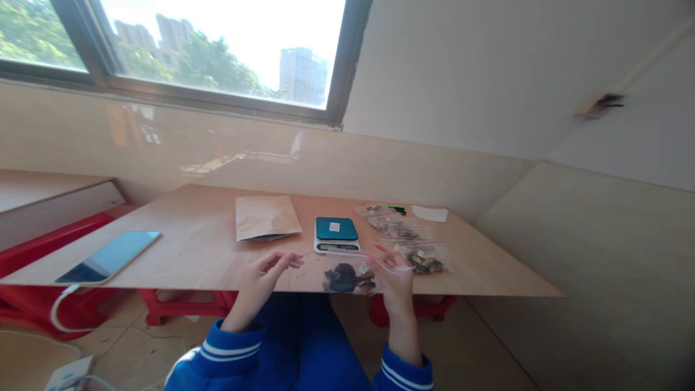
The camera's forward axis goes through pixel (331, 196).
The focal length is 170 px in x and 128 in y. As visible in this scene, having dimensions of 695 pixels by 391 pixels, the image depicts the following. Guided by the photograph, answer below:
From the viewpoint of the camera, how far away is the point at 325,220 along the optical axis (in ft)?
1.934

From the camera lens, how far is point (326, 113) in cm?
60.5

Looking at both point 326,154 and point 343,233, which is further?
point 326,154

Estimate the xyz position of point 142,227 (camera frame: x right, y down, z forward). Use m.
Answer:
(-0.511, 0.110, 0.469)

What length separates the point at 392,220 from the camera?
609 millimetres

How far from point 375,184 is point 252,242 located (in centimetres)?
55.8

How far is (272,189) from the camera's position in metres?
0.704

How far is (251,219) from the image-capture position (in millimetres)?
512

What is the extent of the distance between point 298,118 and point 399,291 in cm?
70.1

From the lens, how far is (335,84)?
0.556 meters

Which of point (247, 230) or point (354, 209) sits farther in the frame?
point (354, 209)

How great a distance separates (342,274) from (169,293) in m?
1.050

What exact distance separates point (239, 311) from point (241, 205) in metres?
0.407

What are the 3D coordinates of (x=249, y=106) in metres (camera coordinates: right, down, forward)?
(-0.285, -0.415, 0.597)

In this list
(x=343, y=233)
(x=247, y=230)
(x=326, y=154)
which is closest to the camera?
(x=247, y=230)

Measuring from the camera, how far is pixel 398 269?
0.287m

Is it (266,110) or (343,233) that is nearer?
(343,233)

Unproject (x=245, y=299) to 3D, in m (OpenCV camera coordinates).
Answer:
(-0.118, 0.187, 0.238)

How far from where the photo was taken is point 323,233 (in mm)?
526

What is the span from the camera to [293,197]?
68.1cm

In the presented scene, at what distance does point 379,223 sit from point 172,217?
2.129 feet

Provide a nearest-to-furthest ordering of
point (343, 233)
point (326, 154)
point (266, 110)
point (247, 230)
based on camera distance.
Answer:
point (247, 230)
point (343, 233)
point (266, 110)
point (326, 154)

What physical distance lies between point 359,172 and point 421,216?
0.377 metres
